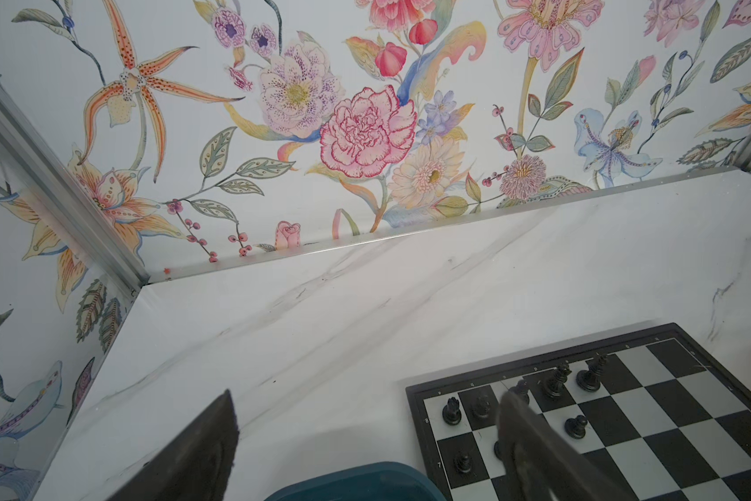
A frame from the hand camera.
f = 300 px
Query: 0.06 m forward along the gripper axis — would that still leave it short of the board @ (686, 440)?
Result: yes
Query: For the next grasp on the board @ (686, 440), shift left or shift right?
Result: right
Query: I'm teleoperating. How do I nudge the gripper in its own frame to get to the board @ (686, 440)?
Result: right: 0.281 m; down: 0.175 m; forward: 0.096 m
